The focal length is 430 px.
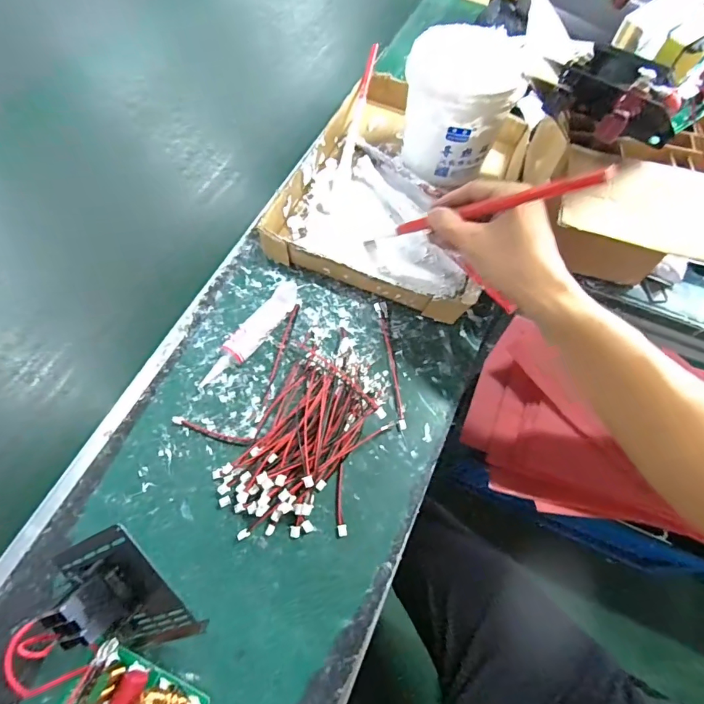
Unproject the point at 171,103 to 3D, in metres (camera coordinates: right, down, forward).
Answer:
(-0.280, -0.383, 0.662)

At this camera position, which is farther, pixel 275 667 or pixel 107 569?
pixel 275 667

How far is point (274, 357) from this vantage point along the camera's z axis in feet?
1.371

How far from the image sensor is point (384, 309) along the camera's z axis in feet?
1.467

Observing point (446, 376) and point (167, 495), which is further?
point (446, 376)

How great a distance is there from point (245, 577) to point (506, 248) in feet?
1.064

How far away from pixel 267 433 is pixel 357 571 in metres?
0.136

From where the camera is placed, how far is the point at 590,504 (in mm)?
791

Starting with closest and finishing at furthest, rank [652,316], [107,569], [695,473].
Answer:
[107,569]
[695,473]
[652,316]

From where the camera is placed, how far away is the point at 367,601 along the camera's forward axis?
32.8 centimetres

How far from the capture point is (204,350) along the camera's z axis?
0.419 m

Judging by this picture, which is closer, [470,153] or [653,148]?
[653,148]

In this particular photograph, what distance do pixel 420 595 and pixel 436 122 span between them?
0.554 meters

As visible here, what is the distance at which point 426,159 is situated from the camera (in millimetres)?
511

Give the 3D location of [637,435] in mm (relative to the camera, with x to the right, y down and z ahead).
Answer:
(214, 63, 323)

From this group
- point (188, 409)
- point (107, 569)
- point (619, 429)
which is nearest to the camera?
point (107, 569)

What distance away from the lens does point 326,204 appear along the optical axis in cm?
50.6

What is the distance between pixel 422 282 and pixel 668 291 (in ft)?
0.872

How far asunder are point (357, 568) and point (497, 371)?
70.0 centimetres

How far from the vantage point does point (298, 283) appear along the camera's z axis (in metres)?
0.460

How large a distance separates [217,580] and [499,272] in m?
0.325

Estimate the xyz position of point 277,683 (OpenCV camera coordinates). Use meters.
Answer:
(-0.054, 0.241, 0.303)

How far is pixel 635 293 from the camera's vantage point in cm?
47.0
